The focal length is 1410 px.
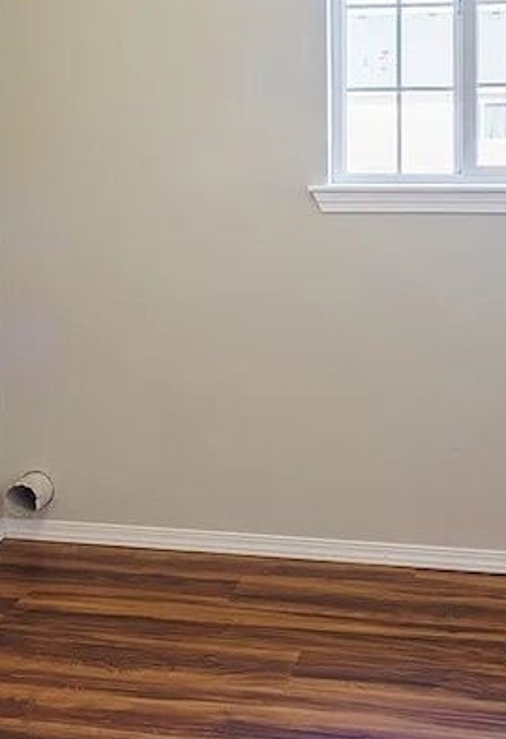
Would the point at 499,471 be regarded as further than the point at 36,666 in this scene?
Yes

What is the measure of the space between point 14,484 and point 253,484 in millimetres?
738

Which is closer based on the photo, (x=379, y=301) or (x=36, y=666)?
(x=36, y=666)

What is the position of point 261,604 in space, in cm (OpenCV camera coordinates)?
(2, 62, 384)

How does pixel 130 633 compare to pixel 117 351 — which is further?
pixel 117 351

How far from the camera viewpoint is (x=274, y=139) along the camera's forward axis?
412 centimetres

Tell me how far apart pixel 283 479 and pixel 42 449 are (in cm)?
75

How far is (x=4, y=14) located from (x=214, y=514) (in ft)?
5.42

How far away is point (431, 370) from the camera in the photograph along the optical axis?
4.13 meters

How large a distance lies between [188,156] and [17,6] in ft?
2.32

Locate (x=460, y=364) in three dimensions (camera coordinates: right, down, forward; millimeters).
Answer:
(588, -19, 4120)

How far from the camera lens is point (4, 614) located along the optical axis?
147 inches

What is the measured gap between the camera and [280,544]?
4.29 meters

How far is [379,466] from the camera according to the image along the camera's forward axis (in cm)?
421

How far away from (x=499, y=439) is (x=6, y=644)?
4.98 feet

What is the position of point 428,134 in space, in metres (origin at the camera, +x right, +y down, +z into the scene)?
(0.51, -0.69, 4.11)

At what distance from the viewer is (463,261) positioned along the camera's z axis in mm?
4075

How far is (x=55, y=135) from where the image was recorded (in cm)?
423

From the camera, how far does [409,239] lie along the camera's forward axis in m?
4.09

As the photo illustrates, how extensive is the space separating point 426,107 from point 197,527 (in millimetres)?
1427

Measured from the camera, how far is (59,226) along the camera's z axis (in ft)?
14.0
